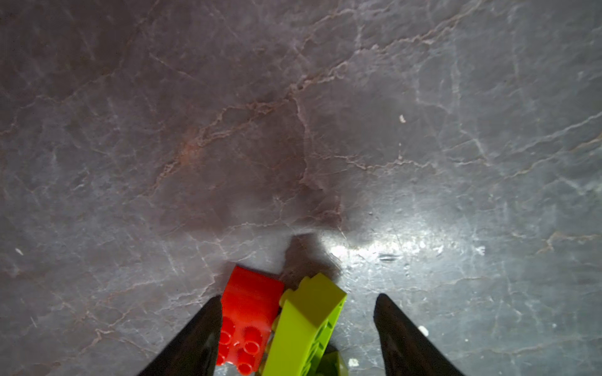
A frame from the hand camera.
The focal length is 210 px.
Operator: At what distance from the camera does the red square brick at pixel column 249, row 303 appear?
Robot: 0.117 m
Operator: At what distance from the camera does the tilted lime oblong brick at pixel column 309, row 312 appear?
Robot: 0.099 m
Operator: At what distance from the camera does the point at column 532, row 25 appear?
Robot: 0.086 m
Operator: At what distance from the camera does the point at column 397, row 55 appear?
Robot: 0.093 m
Operator: At what distance from the camera does the point at column 106, row 161 appear?
Robot: 0.118 m
Operator: At what distance from the camera does the point at column 256, row 75 appear?
Robot: 0.100 m
Operator: Measure the straight-line distance from the tilted lime oblong brick at pixel column 309, row 312 to the red square brick at pixel column 249, row 303.
Robot: 0.038 m
Operator: What's the distance between the point at column 397, row 55 and the point at column 306, row 168?
Robot: 0.062 m
